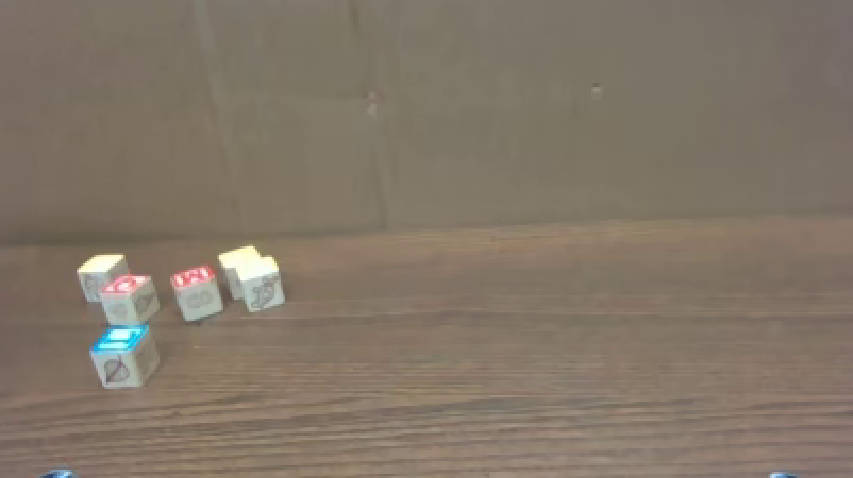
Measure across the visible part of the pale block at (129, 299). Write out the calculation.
True span ~ 4.2 cm
Opposite edges: (101, 299), (158, 299)
Span in pixels = 158 - 101 = 57 px
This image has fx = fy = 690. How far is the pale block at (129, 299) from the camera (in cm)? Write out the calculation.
Distance from the camera = focal length * true span / span in pixels = 690 * 4.2 / 57 = 50.8 cm
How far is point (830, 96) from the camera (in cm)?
53.5
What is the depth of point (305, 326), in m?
0.51
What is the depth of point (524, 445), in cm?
37.0
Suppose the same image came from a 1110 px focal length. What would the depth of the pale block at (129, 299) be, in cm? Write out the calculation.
Distance from the camera = focal length * true span / span in pixels = 1110 * 4.2 / 57 = 81.8 cm
